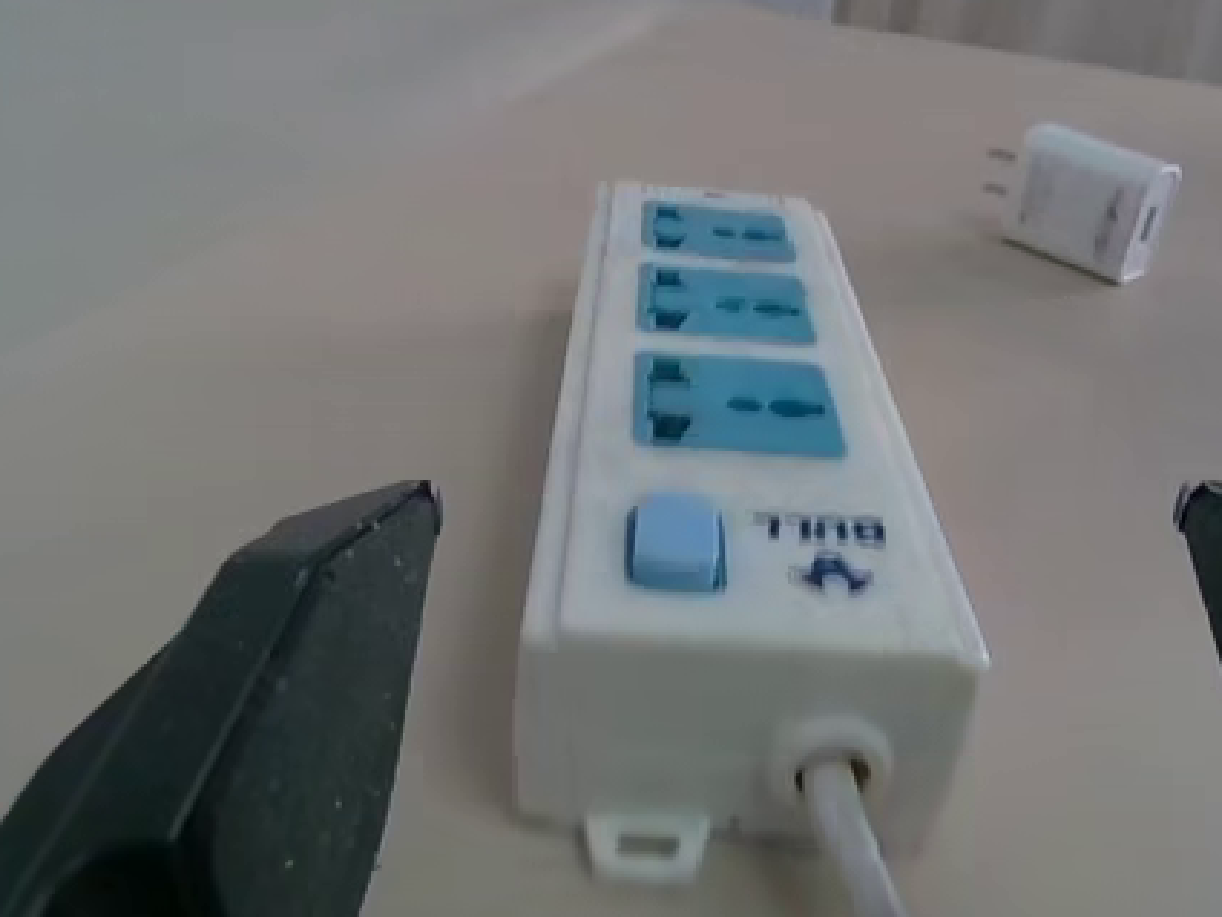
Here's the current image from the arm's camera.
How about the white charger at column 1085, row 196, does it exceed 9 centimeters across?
No
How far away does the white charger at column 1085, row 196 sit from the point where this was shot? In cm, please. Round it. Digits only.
34
